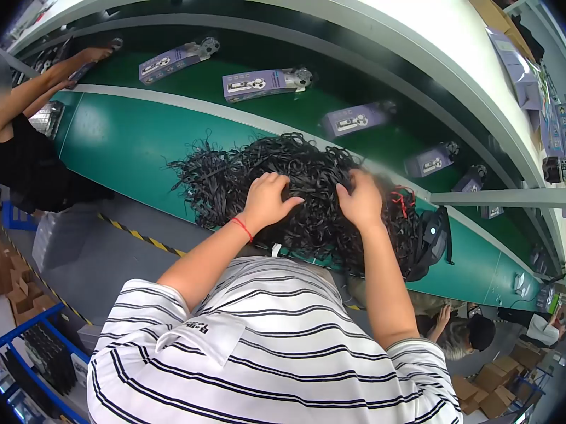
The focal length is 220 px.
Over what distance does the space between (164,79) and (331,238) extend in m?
0.835

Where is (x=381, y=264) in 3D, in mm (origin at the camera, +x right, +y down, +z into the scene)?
(183, 97, 366)

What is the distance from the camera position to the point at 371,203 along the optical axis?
0.406m

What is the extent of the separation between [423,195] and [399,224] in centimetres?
21.1

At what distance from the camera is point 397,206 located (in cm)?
63.7

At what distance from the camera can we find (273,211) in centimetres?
46.6

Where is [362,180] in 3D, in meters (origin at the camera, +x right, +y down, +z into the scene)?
(0.167, -0.066, 0.434)

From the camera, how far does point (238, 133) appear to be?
64.1 cm

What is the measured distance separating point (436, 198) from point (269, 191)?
671 millimetres

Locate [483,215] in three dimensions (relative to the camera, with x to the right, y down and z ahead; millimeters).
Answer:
(1023, 13, 755)

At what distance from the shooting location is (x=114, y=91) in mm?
608

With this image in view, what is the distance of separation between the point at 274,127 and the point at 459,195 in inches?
29.75

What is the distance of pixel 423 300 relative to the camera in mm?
1059

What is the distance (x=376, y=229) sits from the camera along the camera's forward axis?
38.9 centimetres

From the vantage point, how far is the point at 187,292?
0.357 meters

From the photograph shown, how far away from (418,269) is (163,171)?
953mm

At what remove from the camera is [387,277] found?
0.359 meters
